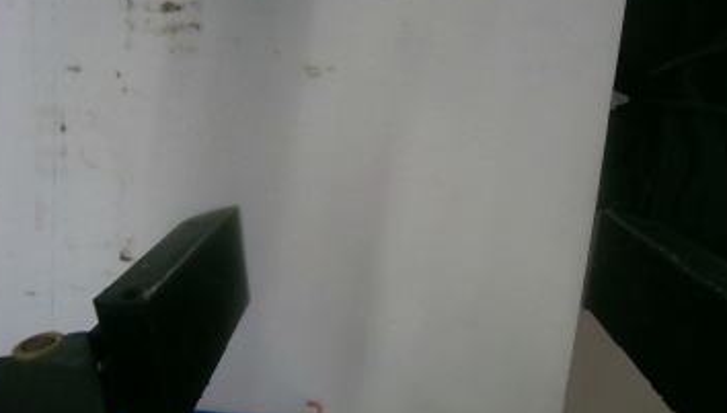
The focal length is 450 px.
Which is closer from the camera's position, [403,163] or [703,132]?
[403,163]

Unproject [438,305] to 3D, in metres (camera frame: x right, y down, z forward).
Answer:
(0.042, 0.056, 0.249)

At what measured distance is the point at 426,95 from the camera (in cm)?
24.0

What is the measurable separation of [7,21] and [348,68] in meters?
0.177

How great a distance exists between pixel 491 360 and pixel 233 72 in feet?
0.703

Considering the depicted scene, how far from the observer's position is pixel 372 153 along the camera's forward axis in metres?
0.242

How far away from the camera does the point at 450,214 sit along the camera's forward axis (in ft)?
0.805

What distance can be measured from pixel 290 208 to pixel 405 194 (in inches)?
2.48

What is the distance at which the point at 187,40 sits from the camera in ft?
0.774

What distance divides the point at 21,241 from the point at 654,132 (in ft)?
1.446

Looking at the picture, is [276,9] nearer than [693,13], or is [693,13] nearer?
[276,9]

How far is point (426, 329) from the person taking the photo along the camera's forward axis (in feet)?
0.822

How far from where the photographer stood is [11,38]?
23.5 centimetres

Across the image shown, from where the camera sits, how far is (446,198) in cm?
24.4

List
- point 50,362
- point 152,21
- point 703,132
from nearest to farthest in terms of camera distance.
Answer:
point 50,362 < point 152,21 < point 703,132

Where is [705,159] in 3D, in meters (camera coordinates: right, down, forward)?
(0.264, -0.036, 0.337)

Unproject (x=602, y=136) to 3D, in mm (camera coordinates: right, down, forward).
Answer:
(132, -38, 244)

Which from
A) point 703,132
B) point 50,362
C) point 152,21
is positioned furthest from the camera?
point 703,132

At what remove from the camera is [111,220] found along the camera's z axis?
9.60 inches

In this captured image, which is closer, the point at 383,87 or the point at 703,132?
the point at 383,87

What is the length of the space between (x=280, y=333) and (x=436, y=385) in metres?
0.094

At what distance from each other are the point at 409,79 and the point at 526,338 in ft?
0.524

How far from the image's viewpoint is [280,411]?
254 mm
